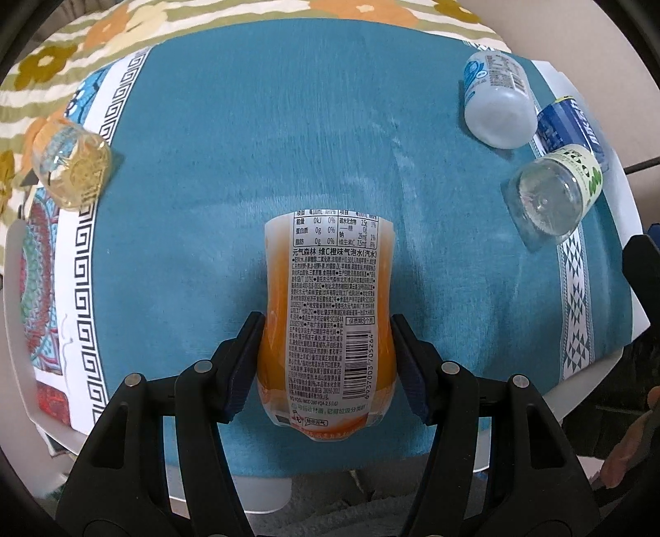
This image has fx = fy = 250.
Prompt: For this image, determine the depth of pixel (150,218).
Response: About 13.8 cm.

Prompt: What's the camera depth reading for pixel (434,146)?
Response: About 16.1 cm.

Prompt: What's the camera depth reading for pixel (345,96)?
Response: About 16.1 cm.

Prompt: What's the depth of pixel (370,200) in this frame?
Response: About 15.0 cm.

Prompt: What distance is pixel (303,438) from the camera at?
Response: About 12.6 cm.

